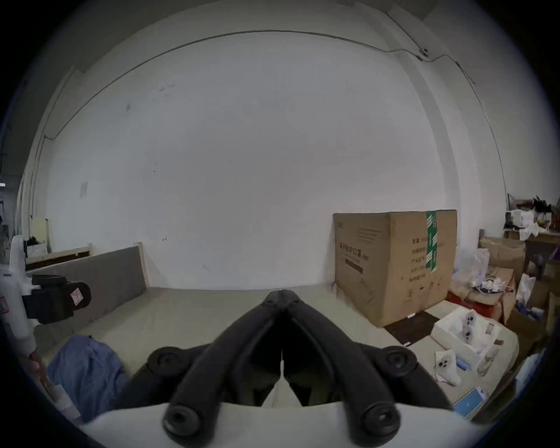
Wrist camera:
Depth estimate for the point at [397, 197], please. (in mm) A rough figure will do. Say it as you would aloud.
one thousand one hundred forty-two millimetres
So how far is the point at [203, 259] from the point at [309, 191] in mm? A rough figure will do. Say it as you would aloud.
eight hundred eighty-three millimetres
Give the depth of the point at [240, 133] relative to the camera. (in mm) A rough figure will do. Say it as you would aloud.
one thousand sixty-five millimetres
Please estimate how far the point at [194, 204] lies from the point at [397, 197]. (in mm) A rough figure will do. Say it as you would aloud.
one thousand five hundred eighty-four millimetres
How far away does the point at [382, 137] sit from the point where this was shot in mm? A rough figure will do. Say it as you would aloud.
one thousand one hundred five millimetres
